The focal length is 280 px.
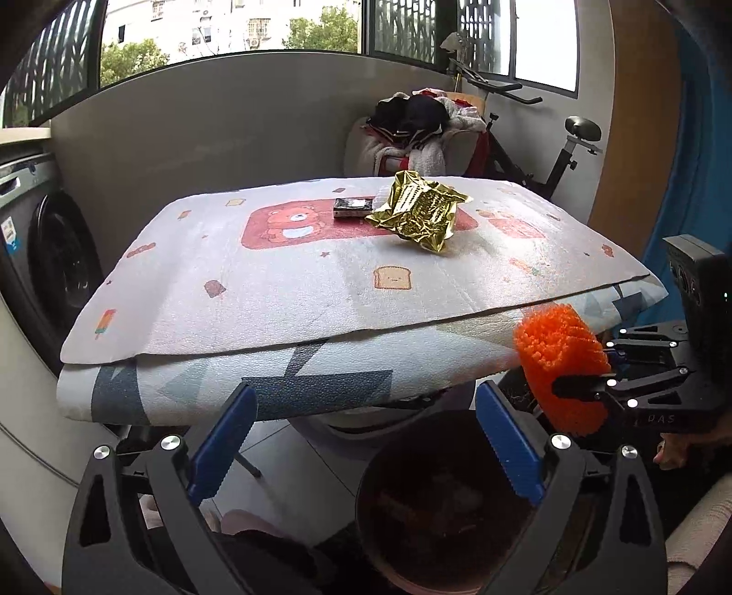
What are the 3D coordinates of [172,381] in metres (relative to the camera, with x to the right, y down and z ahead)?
(-0.164, 0.066, 0.194)

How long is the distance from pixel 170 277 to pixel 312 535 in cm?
57.1

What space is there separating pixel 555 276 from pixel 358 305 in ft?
0.875

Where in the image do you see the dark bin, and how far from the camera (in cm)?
(439, 499), 37.4 cm

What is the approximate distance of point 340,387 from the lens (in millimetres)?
205

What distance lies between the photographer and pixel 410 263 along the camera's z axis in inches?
12.85

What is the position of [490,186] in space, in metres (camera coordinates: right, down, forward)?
(0.331, -0.309, 0.638)

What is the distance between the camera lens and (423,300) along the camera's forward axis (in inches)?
10.74

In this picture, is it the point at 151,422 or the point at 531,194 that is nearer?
the point at 151,422

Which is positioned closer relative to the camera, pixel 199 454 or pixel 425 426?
pixel 199 454

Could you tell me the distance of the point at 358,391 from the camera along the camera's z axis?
0.670 feet

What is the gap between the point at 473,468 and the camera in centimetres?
39.4

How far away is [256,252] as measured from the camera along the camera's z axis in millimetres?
348

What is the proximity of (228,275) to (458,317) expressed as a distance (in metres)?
0.260

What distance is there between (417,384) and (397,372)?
0.019m

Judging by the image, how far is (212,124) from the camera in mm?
840

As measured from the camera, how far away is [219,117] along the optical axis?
2.755 feet

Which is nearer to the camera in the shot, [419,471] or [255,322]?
[255,322]
